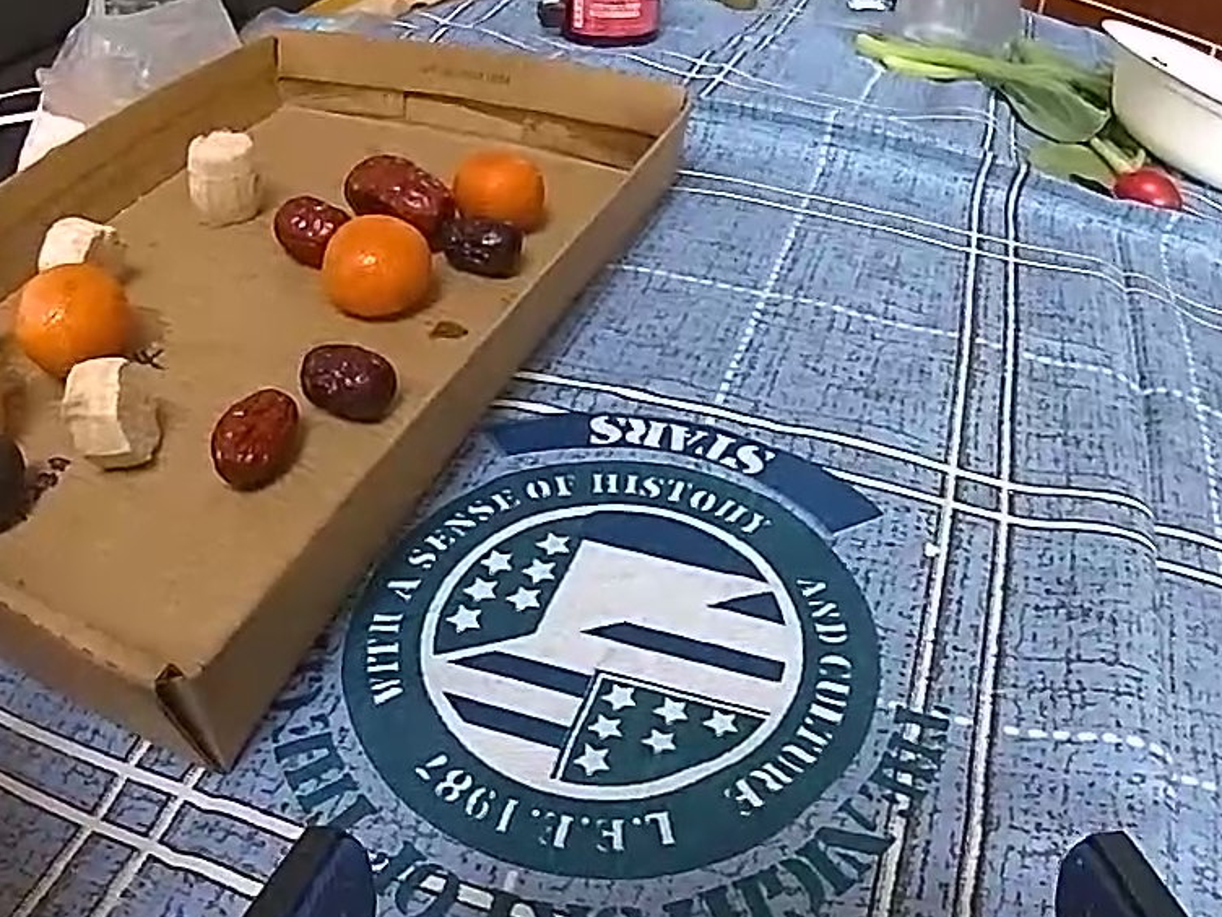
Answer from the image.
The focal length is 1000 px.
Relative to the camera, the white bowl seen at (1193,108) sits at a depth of 41.8 cm.
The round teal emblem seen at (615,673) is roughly 11.9 cm across.
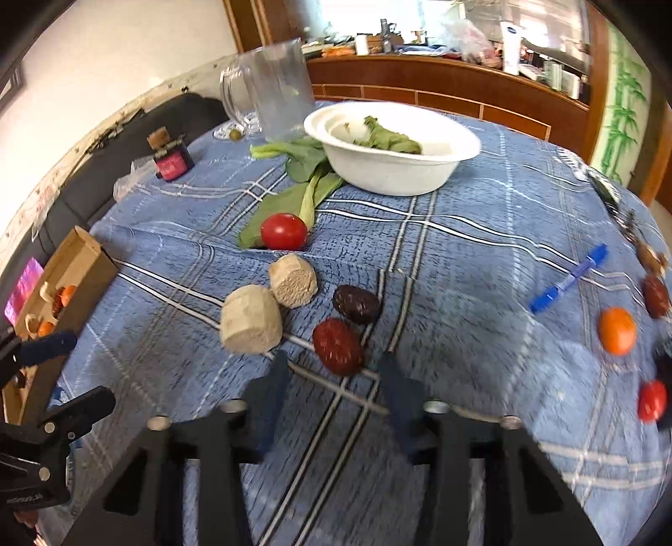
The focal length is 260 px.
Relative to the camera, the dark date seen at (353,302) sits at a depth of 13.6 cm.
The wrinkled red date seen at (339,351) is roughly 2.1 cm across.
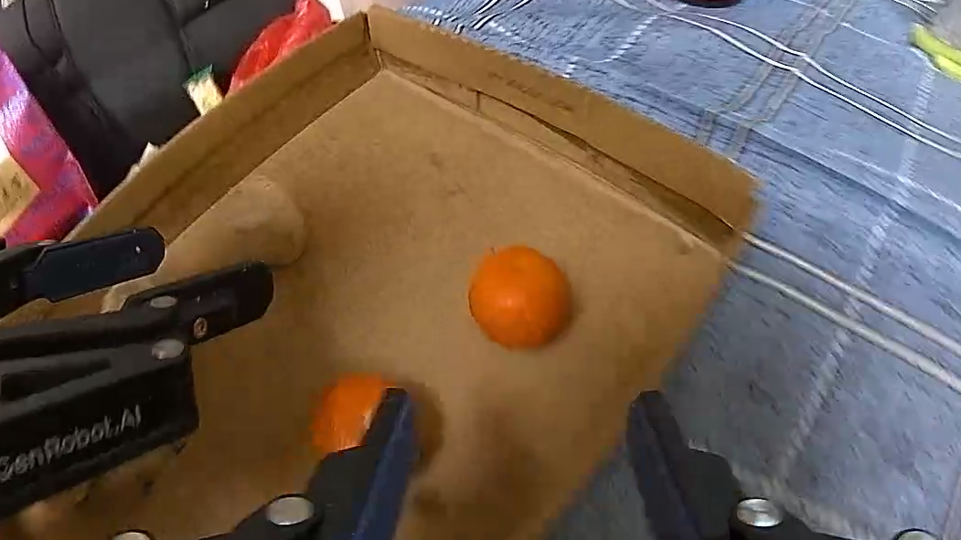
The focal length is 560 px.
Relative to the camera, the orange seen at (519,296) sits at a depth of 16.8 cm.
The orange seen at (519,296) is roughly 3.2 cm across.
